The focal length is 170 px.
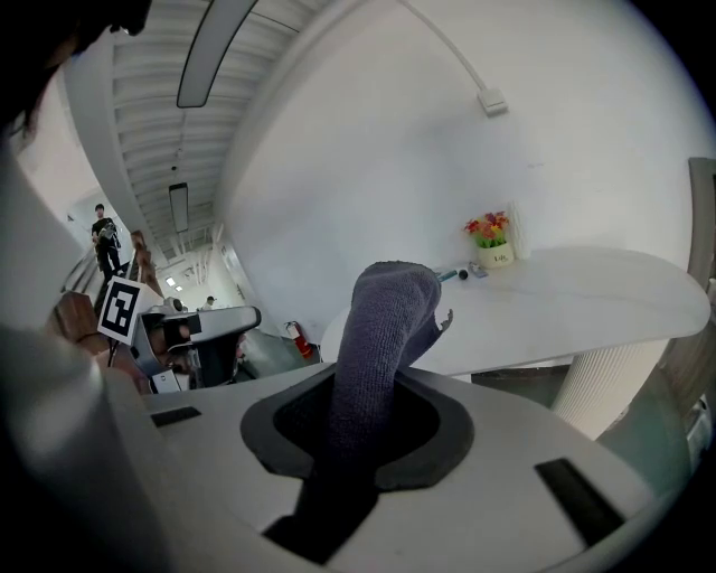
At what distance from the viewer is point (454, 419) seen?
0.047 metres

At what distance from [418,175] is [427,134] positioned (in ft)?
0.563

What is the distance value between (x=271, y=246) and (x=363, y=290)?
171.3 cm

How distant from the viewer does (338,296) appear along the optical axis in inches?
49.27

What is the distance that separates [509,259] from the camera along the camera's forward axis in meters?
0.477

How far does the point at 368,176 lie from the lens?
2.418 ft

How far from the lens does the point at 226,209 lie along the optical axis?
1922 millimetres

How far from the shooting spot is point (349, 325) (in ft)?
0.321

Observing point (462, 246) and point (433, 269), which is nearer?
point (462, 246)

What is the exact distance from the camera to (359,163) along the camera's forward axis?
730 mm

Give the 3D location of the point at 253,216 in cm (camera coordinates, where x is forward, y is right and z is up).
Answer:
(152.0, -110.0, 69.5)

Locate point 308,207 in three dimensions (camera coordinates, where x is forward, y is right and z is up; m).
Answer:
(1.049, -0.342, 0.508)

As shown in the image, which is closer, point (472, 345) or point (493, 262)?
point (472, 345)

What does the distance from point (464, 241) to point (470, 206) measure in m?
0.143

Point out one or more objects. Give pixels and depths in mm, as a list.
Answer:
- grey-purple knitted cloth [387, 325]: 92 mm

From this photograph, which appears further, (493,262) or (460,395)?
(493,262)

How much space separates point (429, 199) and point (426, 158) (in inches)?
6.78

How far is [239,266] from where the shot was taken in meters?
2.386
